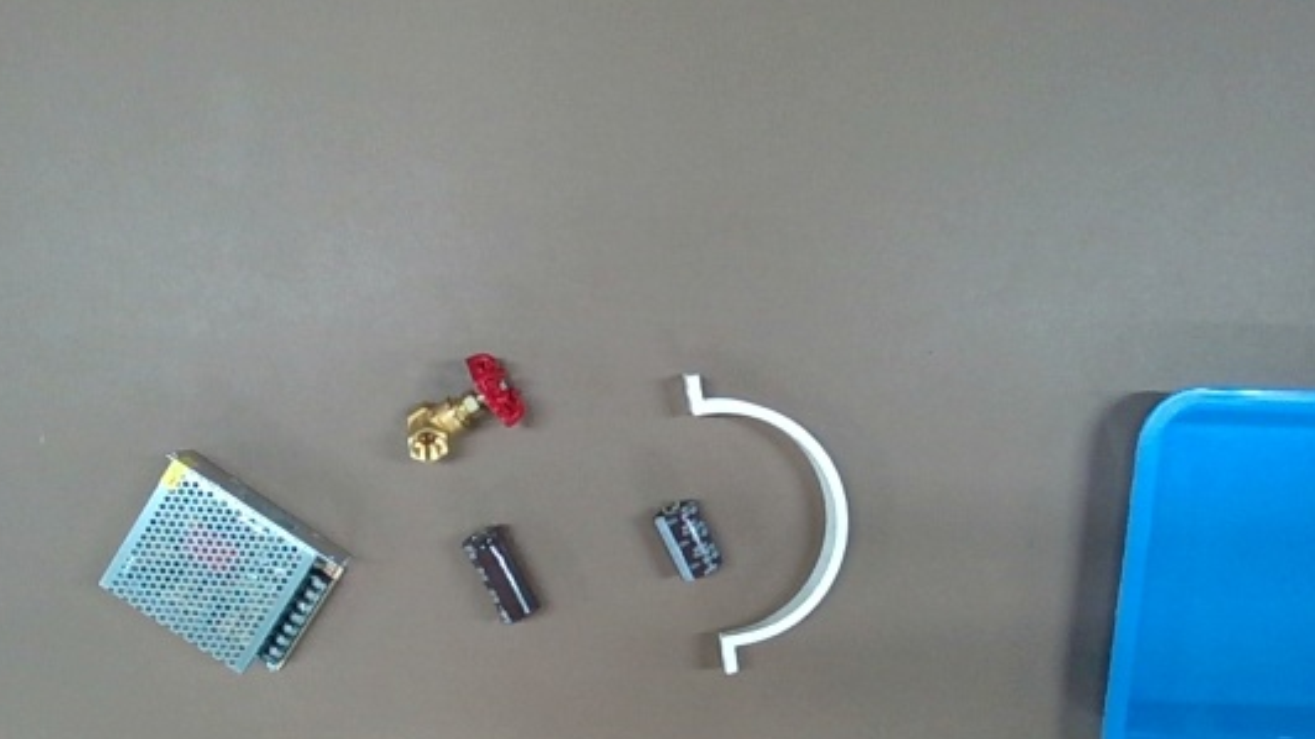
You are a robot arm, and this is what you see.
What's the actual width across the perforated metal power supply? 125 millimeters
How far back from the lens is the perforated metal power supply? 619 millimeters
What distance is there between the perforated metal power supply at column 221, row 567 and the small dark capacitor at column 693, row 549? 305 millimeters
